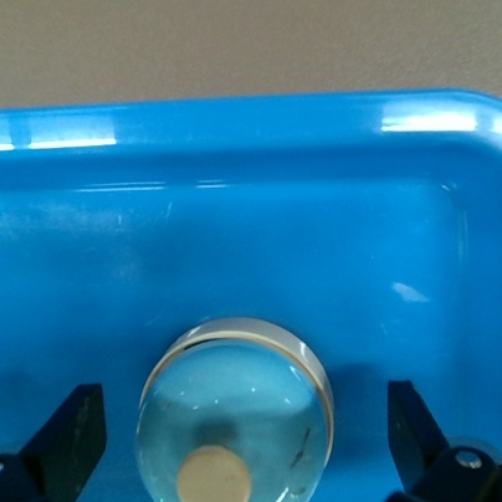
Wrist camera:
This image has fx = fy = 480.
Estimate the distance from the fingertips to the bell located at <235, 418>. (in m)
0.030
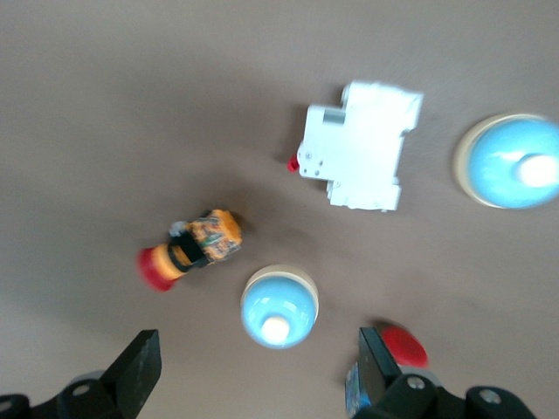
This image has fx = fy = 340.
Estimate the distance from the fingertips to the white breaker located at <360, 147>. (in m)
0.125
